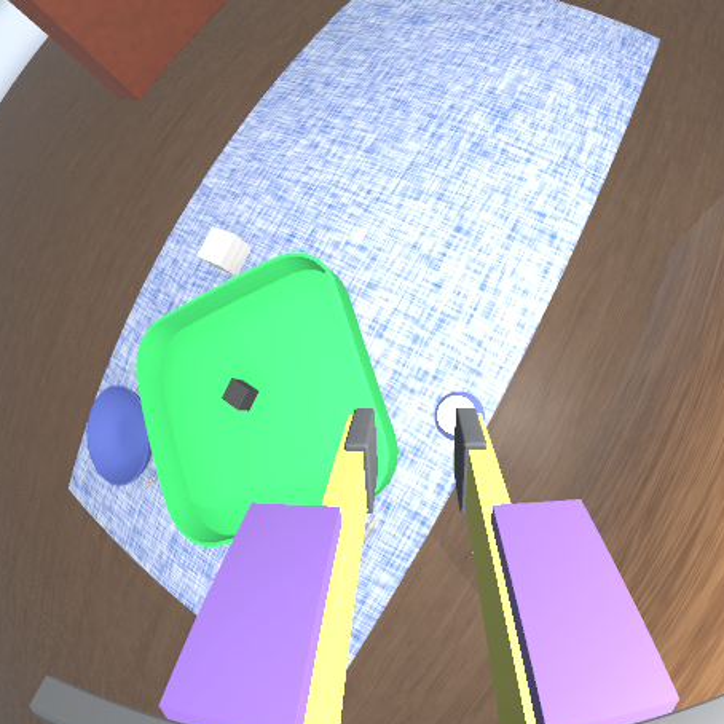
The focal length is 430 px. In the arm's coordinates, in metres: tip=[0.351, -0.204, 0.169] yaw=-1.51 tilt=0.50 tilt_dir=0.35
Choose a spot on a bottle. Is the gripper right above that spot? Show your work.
Bottle: pixel (450, 409)
Where the gripper would land: (460, 431)
Error right in the image ≈ -0.007 m
Error up in the image ≈ 0.017 m
Image right, in the arm's axes = (cos(yaw), sin(yaw)) = (cos(-1.51), sin(-1.51)) = (0.061, -0.998)
Image up, in the arm's axes = (-sin(yaw), cos(yaw)) = (0.998, 0.061)
Move = error right × image right + error up × image up = -0.007 × (0.061, -0.998) + 0.017 × (0.998, 0.061) = (0.017, 0.008) m
Goal = tip + move = (0.351, -0.204) + (0.017, 0.008) = (0.368, -0.196) m
Distance to move = √(0.017² + 0.008²) = 0.019 m
Lined up (within 0.02 m)? 0.019 < 0.02, so yes
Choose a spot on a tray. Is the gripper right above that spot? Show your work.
Tray: pixel (291, 410)
Where the gripper would land: (460, 431)
Error right in the image ≈ -0.201 m
Error up in the image ≈ 0.024 m
Image right, in the arm's axes = (cos(yaw), sin(yaw)) = (cos(-1.51), sin(-1.51)) = (0.061, -0.998)
Image up, in the arm's axes = (-sin(yaw), cos(yaw)) = (0.998, 0.061)
Move = error right × image right + error up × image up = -0.201 × (0.061, -0.998) + 0.024 × (0.998, 0.061) = (0.012, 0.202) m
Goal = tip + move = (0.351, -0.204) + (0.012, 0.202) = (0.363, -0.002) m
Distance to move = √(0.012² + 0.202²) = 0.202 m
Lined up (within 0.02 m)? 0.202 ≥ 0.02, so no
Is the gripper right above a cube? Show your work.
Cube: pixel (240, 394)
Where the gripper would land: (460, 431)
Error right in the image ≈ -0.254 m
Error up in the image ≈ 0.042 m
Image right, in the arm's axes = (cos(yaw), sin(yaw)) = (cos(-1.51), sin(-1.51)) = (0.061, -0.998)
Image up, in the arm's axes = (-sin(yaw), cos(yaw)) = (0.998, 0.061)
Move = error right × image right + error up × image up = -0.254 × (0.061, -0.998) + 0.042 × (0.998, 0.061) = (0.026, 0.256) m
Goal = tip + move = (0.351, -0.204) + (0.026, 0.256) = (0.377, 0.052) m
Distance to move = √(0.026² + 0.256²) = 0.257 m
Lined up (within 0.02 m)? 0.257 ≥ 0.02, so no
